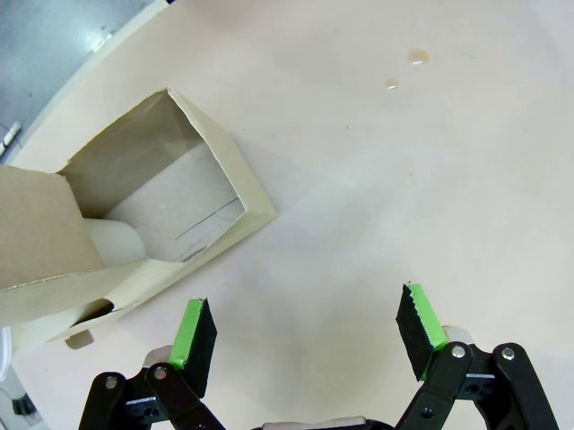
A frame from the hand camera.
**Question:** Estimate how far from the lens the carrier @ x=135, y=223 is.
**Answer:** Measured from the camera, the carrier @ x=135, y=223 is 10.2 inches away.

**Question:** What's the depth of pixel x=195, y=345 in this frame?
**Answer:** From the viewpoint of this photo, pixel x=195, y=345 is 4.2 inches away.

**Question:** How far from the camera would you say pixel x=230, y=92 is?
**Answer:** The z-distance from the camera to pixel x=230, y=92 is 10.0 inches.

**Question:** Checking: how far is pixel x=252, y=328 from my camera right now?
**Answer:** In camera coordinates, pixel x=252, y=328 has a depth of 9.4 inches.

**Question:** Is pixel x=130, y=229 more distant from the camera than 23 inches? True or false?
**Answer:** False.

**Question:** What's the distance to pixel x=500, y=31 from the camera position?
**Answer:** The z-distance from the camera to pixel x=500, y=31 is 8.7 inches.

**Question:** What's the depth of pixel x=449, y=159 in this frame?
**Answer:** Relative to the camera, pixel x=449, y=159 sits at a depth of 8.9 inches.

